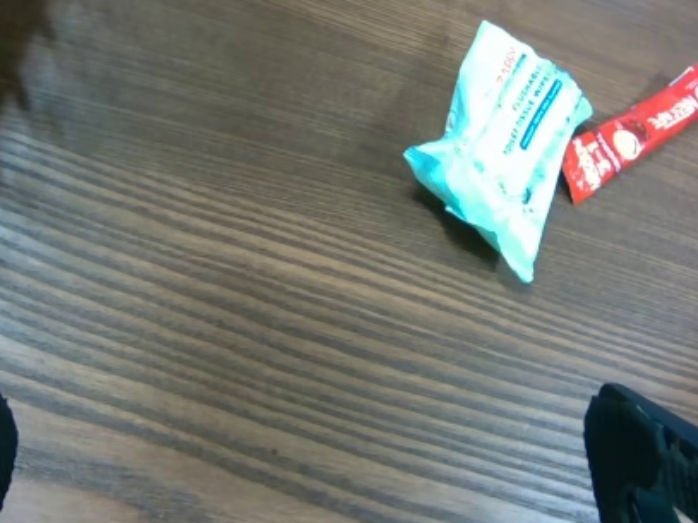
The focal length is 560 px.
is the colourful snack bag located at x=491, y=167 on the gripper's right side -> yes
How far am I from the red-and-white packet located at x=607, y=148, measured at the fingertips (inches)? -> I estimate 11.2 inches.
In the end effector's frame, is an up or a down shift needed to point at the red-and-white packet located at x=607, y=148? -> It's down in the gripper's frame.
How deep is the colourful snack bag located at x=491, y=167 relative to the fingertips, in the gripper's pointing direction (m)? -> 0.172 metres in the pointing direction.
